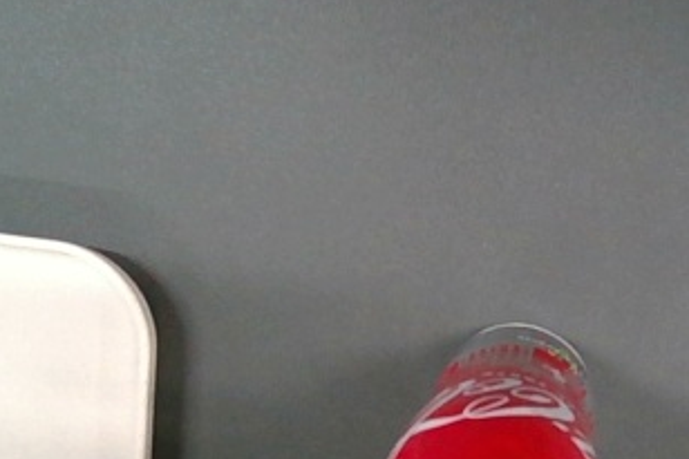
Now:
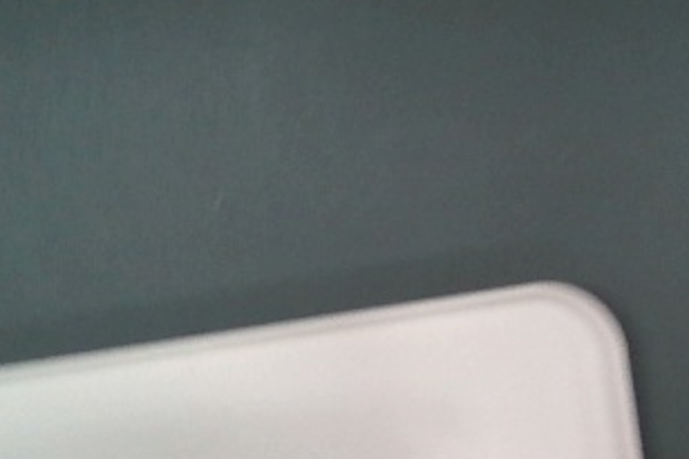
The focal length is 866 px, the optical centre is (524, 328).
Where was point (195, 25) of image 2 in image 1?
out of view
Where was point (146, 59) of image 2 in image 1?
out of view
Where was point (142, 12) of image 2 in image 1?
out of view
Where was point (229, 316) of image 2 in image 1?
out of view
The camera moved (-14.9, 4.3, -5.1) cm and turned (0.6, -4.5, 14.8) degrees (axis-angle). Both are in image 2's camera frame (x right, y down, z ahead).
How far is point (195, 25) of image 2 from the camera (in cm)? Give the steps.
Match in image 1: out of view, so can't triangulate
Estimated depth ≈ 34.5 cm
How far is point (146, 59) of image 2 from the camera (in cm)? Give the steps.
Match in image 1: out of view, so can't triangulate
Estimated depth ≈ 34.8 cm
